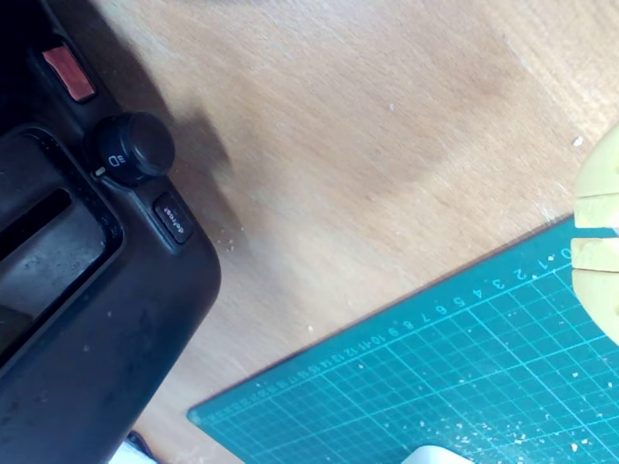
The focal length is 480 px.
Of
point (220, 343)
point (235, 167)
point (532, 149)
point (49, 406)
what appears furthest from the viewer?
point (220, 343)

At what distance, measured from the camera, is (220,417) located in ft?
1.651

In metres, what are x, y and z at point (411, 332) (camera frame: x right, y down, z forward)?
(0.074, 0.073, 0.345)

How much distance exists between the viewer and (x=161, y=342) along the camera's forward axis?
0.846 ft

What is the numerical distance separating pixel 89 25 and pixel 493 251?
0.275m

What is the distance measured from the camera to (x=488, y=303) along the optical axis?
308 mm

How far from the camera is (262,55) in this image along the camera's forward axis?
0.868ft

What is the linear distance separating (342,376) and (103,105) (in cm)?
27.4

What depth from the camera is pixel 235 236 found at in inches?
13.74

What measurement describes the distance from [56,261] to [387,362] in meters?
0.251

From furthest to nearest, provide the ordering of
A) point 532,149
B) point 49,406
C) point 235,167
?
1. point 235,167
2. point 532,149
3. point 49,406

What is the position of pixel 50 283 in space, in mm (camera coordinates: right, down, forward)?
(-112, 22, 208)

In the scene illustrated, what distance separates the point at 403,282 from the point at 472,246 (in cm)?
5.5

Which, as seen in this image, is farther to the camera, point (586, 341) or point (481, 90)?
point (586, 341)

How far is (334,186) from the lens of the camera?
0.975 feet

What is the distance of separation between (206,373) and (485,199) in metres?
0.322

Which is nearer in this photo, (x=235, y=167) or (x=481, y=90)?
(x=481, y=90)

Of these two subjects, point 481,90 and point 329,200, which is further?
point 329,200

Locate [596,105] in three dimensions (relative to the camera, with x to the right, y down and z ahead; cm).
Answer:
(13.4, -5.9, 22.6)

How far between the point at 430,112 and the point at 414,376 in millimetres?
213

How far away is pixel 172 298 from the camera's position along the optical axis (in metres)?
0.268

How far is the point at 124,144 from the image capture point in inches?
9.22

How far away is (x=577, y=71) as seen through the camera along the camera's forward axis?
0.221 meters
